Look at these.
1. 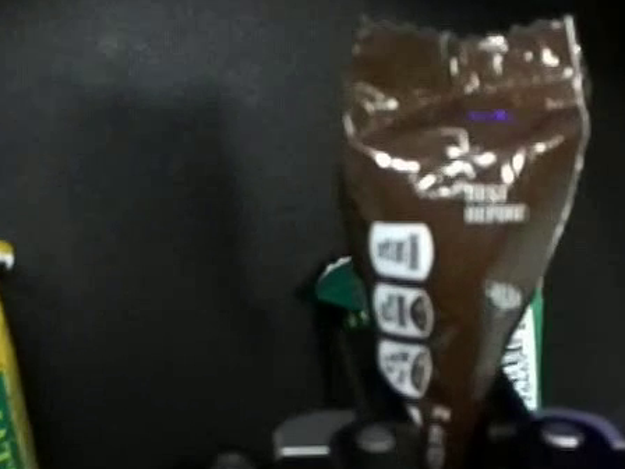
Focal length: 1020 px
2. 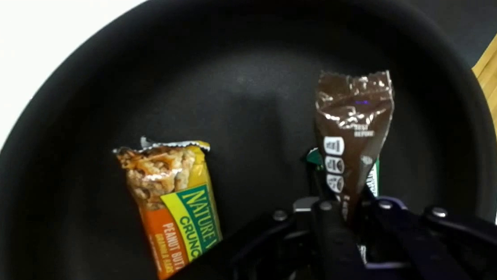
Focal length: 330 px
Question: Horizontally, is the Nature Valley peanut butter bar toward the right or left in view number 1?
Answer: right

